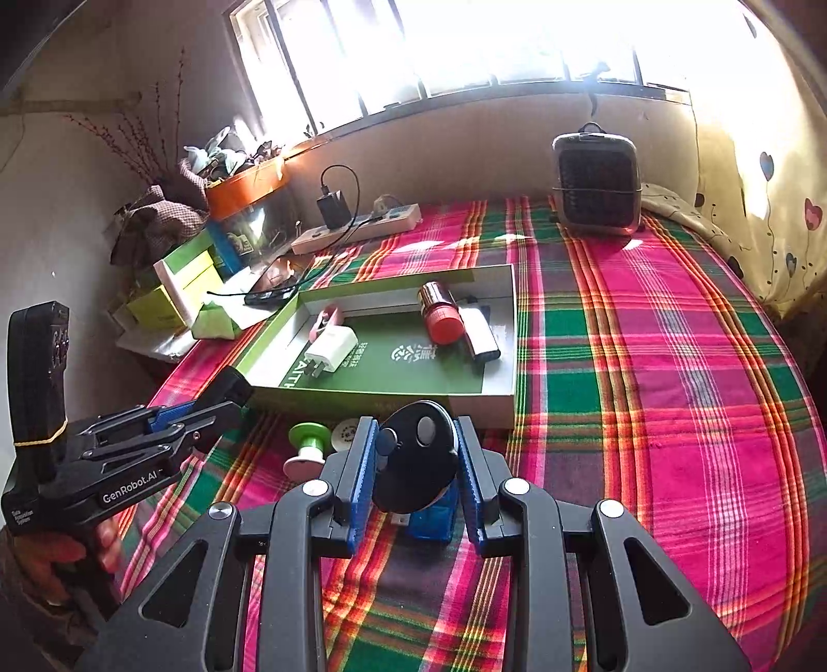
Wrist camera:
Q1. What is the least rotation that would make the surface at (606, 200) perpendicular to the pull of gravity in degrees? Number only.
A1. 87

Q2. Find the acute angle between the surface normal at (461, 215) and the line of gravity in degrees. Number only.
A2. 0

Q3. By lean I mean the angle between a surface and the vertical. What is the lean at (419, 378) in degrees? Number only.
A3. 89

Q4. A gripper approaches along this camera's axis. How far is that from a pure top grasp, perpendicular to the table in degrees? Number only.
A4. 53

